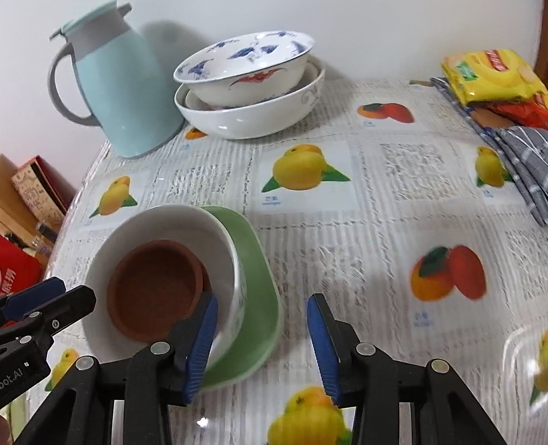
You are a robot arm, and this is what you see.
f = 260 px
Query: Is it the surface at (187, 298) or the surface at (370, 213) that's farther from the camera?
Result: the surface at (370, 213)
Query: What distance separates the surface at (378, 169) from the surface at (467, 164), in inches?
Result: around 4.9 inches
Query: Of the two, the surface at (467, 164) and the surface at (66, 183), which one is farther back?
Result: the surface at (66, 183)
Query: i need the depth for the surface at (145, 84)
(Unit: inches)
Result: around 11.2 inches
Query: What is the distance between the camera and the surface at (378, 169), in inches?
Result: around 10.0 inches
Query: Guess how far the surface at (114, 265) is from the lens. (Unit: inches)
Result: around 6.4 inches
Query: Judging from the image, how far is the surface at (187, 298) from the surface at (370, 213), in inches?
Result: around 6.8 inches
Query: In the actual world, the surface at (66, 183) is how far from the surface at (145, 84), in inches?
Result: around 19.5 inches
